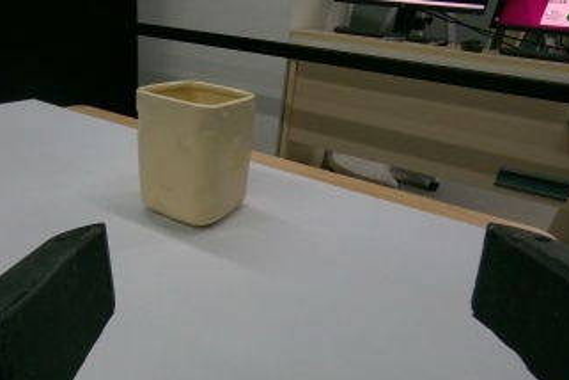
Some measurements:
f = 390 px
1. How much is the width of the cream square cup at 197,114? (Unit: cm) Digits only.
9.4
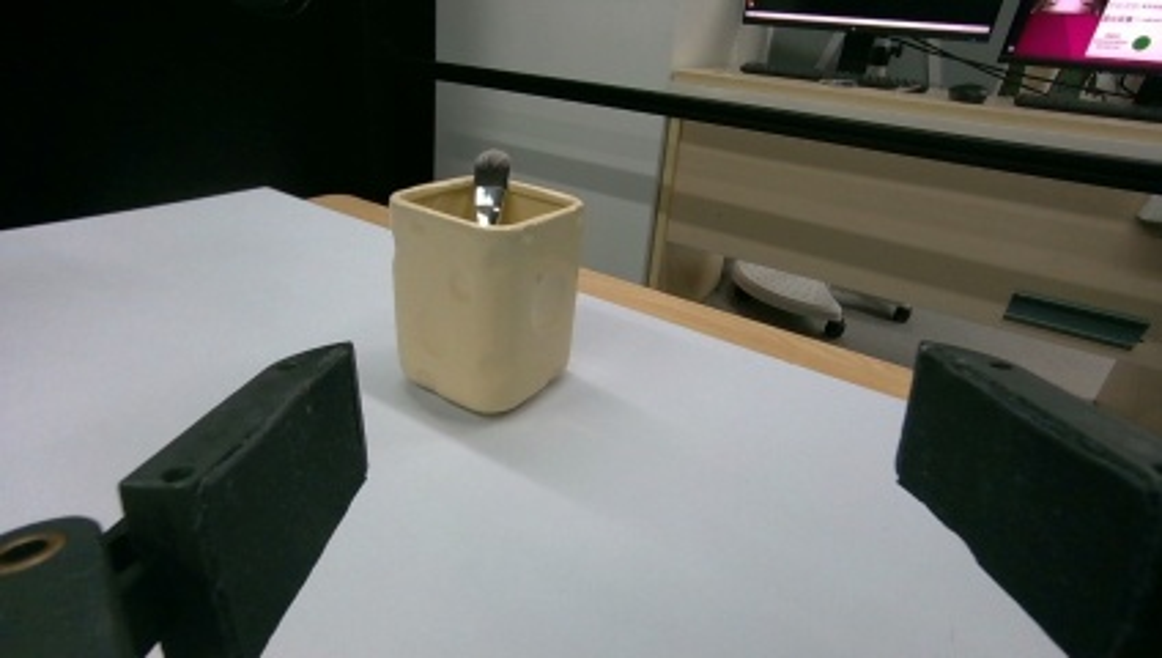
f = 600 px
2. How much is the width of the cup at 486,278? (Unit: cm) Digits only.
9.4
